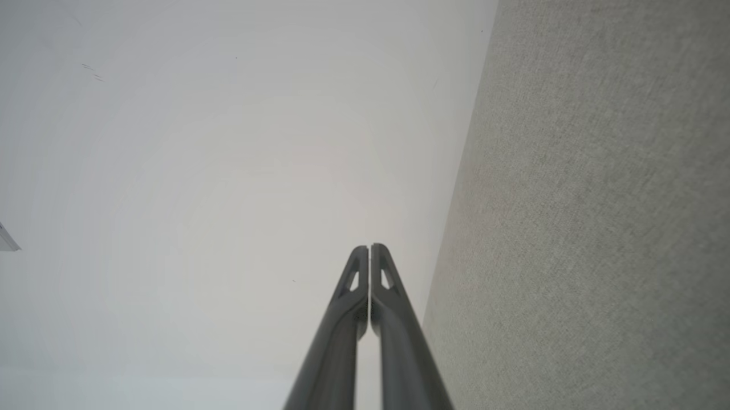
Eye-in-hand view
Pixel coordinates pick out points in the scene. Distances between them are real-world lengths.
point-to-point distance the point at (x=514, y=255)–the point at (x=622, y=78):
14.7 cm
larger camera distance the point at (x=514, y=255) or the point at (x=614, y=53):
The point at (x=514, y=255)
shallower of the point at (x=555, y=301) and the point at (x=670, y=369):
The point at (x=670, y=369)
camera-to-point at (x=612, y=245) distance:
14.6 cm
